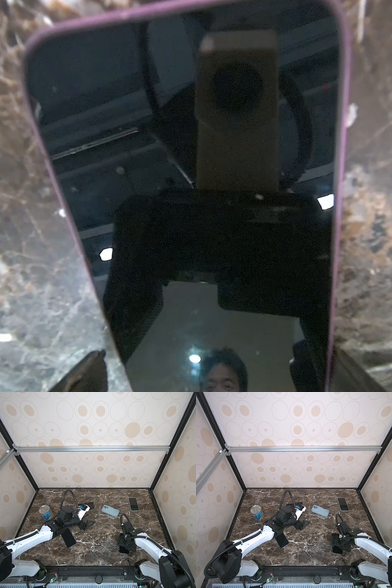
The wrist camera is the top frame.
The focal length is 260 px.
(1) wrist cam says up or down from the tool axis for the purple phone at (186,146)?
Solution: Up
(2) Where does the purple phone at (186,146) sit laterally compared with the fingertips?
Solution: Left 0.7 centimetres
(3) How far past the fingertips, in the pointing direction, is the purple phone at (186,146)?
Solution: Around 0.8 centimetres
